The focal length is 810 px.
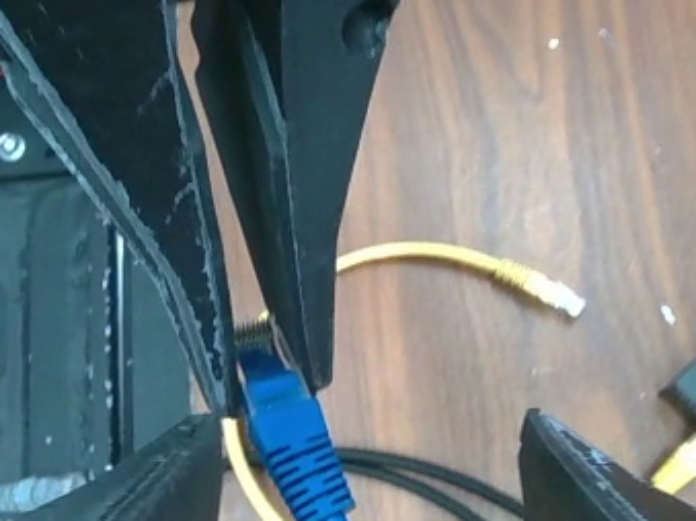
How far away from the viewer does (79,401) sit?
380 mm

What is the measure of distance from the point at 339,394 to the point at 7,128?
0.215 meters

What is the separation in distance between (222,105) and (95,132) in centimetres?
4.6

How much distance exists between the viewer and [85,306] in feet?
1.294

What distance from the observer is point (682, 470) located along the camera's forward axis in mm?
333

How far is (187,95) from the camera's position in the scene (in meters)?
0.113

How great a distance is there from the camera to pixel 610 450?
1.163ft

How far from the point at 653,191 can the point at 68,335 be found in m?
0.290

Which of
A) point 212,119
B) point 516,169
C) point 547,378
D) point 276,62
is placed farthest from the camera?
point 516,169

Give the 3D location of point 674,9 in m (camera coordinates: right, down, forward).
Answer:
(0.167, -0.128, 0.417)

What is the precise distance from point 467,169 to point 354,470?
15.6 centimetres

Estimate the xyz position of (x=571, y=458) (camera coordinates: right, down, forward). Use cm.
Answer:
(3.2, 2.8, 11.1)

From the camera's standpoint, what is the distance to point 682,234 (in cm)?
38.1

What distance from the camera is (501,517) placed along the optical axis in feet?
1.145

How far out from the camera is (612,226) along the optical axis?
1.265 ft

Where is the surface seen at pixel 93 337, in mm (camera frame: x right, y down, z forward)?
(-122, 37, 390)

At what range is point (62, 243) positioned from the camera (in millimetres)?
404

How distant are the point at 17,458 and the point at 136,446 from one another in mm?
54

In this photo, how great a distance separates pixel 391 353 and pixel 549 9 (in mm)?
198

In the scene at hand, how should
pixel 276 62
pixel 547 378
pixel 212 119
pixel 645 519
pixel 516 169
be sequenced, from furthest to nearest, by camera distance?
pixel 516 169 → pixel 547 378 → pixel 212 119 → pixel 276 62 → pixel 645 519

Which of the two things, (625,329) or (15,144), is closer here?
(625,329)

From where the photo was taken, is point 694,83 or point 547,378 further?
point 694,83

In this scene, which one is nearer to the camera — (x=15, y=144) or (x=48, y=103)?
(x=48, y=103)
